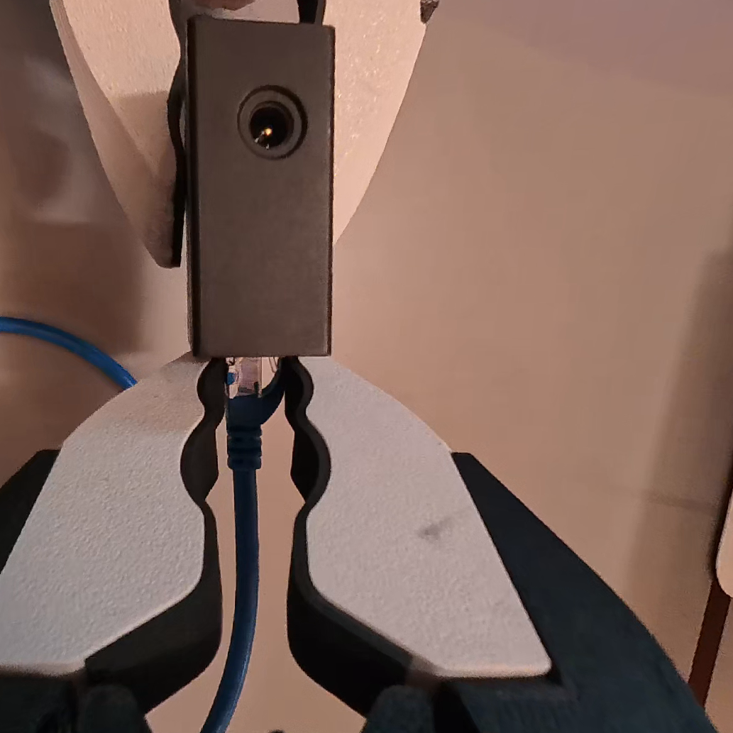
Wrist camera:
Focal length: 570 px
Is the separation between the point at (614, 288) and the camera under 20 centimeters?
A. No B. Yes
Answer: A
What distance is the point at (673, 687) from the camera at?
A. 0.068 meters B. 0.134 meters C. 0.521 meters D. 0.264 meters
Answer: A
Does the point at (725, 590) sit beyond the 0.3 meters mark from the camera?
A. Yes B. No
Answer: A
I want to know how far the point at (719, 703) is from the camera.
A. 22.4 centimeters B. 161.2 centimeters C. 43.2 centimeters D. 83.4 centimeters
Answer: C
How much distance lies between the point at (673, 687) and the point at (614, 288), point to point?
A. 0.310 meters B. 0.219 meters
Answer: A
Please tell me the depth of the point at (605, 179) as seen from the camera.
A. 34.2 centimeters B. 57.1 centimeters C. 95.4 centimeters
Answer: A
